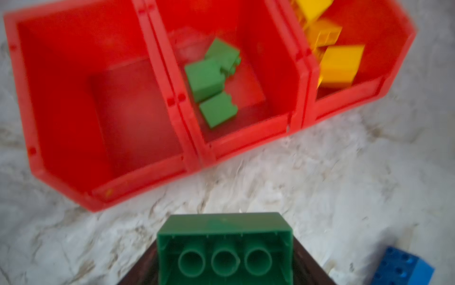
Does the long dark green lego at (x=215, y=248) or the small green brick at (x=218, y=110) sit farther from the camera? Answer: The farther one is the small green brick.
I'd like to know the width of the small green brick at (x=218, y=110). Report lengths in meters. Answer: Something like 0.038 meters.
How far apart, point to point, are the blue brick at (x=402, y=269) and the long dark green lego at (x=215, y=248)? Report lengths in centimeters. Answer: Approximately 23.6 centimeters.
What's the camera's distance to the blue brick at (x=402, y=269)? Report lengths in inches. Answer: About 6.8 inches from the camera.
